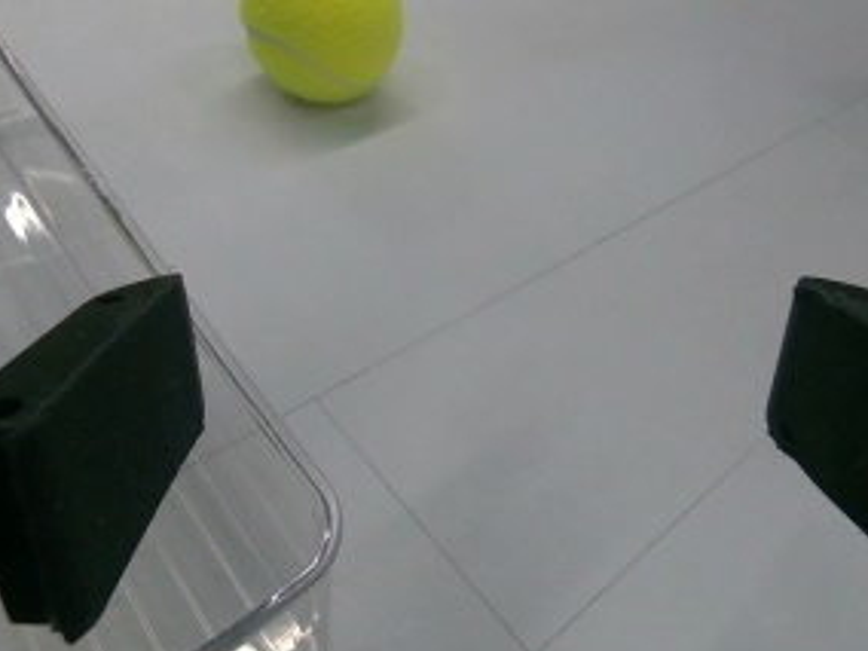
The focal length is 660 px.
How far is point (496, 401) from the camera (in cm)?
20.0
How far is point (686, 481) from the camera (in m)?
0.19
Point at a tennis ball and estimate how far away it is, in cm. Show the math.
Position in the image: (322, 41)
Endpoints: (252, 51), (395, 51)
Apparent size = 395 − 252 = 143 px
Real size ≈ 5.8 cm
Distance from the camera = focal length × real size / apparent size = 660 × 5.8 / 143 = 26.8 cm
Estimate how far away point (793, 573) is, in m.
0.18
